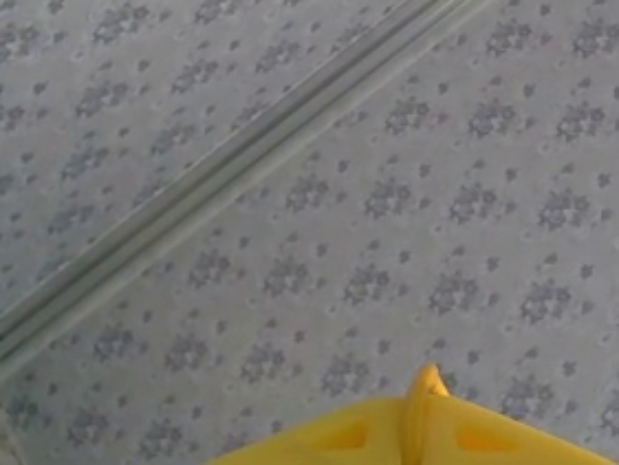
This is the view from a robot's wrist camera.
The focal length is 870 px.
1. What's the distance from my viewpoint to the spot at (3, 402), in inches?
The spot at (3, 402) appears at a camera distance of 38.7 in.
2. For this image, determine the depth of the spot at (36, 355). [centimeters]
The camera is separated from the spot at (36, 355) by 98.7 cm.
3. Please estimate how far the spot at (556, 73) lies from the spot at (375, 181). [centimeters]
The estimated distance from the spot at (375, 181) to the spot at (556, 73) is 20.9 cm.
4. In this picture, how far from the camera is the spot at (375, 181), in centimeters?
The spot at (375, 181) is at a depth of 87.1 cm.
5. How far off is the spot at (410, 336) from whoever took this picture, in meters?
From the lens, the spot at (410, 336) is about 0.828 m away.
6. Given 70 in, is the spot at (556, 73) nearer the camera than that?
yes
